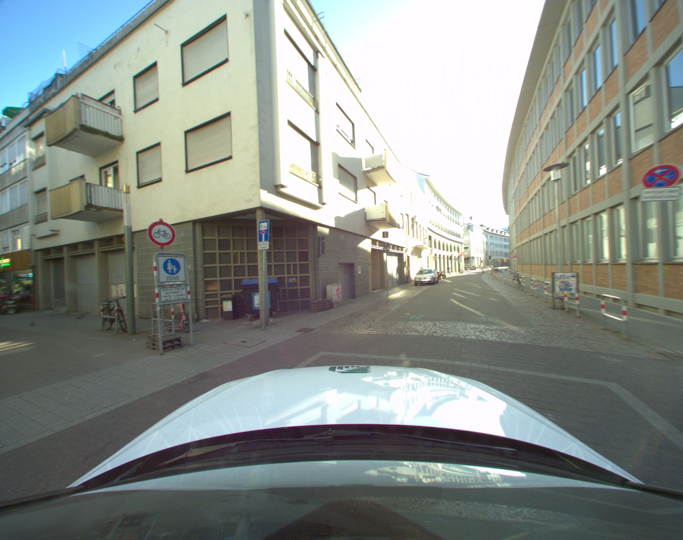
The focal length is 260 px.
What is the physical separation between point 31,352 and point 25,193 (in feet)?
56.7

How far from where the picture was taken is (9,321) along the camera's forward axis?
41.6 feet

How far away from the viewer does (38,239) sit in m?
15.4

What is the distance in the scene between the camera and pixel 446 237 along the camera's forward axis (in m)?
55.9

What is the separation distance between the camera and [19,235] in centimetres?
1703

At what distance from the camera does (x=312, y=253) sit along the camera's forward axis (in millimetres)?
10798

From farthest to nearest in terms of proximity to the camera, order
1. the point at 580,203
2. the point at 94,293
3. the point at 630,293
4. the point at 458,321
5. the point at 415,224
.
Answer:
the point at 415,224, the point at 94,293, the point at 580,203, the point at 630,293, the point at 458,321

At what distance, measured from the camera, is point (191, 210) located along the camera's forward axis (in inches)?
360

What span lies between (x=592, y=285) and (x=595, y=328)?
632 cm

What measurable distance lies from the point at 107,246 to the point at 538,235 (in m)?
26.4

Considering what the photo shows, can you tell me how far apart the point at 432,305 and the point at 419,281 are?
1278 centimetres

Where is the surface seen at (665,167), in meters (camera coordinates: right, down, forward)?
(5.15, -1.61, 4.12)

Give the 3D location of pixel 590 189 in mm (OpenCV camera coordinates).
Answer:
(9931, -3149, 10375)

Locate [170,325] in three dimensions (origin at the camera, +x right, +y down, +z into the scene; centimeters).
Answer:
(-537, 173, 783)

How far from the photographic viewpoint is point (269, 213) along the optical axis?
8.05 m

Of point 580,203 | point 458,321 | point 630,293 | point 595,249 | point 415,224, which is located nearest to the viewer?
point 458,321

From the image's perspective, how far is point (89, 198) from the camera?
10.0 metres

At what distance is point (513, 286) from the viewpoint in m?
17.5

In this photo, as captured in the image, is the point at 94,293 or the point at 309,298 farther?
the point at 94,293

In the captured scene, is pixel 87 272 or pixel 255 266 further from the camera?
pixel 87 272

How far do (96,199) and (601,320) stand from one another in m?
17.3

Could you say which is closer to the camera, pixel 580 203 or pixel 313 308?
pixel 313 308

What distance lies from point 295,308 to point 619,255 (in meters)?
11.9
